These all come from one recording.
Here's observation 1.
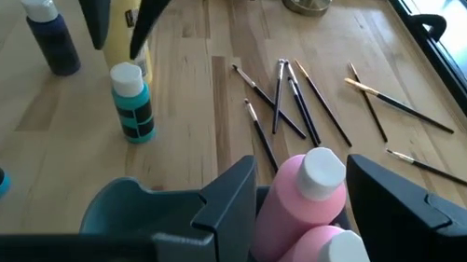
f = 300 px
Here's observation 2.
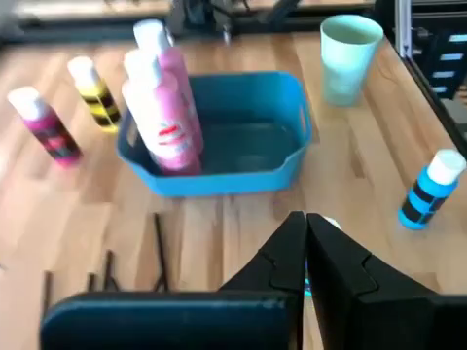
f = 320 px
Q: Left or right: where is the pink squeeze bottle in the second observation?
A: left
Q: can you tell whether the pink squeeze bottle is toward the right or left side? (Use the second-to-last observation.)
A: right
